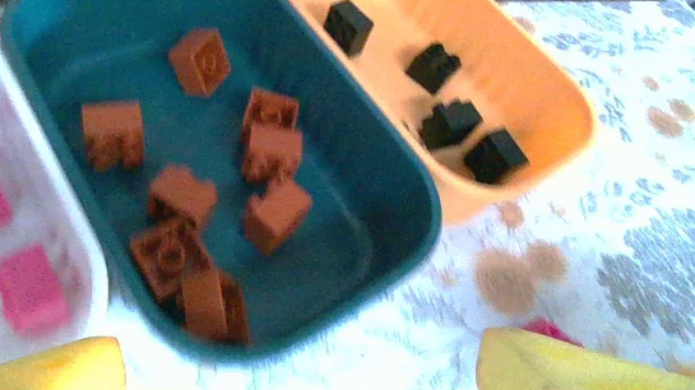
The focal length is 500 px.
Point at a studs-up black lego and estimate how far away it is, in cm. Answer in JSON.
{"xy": [347, 24], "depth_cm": 37.4}
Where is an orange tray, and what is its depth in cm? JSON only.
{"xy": [421, 1], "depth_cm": 42.5}
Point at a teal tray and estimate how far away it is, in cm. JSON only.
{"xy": [89, 35], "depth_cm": 31.4}
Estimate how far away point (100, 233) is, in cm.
20.5
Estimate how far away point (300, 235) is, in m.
0.300
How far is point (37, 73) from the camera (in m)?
0.291
